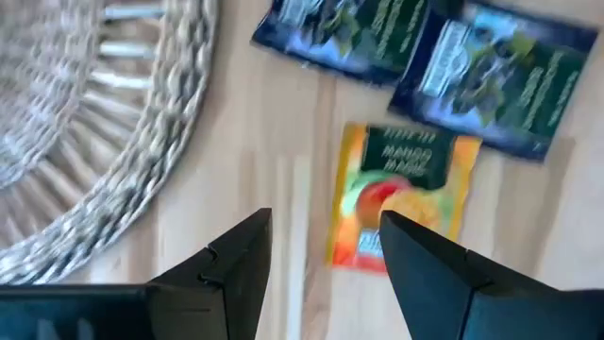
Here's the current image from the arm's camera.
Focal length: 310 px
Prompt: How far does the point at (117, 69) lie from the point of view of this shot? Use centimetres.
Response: 16.4cm.

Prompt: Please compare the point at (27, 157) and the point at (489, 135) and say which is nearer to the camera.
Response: The point at (489, 135).

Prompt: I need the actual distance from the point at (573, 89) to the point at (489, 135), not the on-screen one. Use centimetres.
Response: 4.1cm.

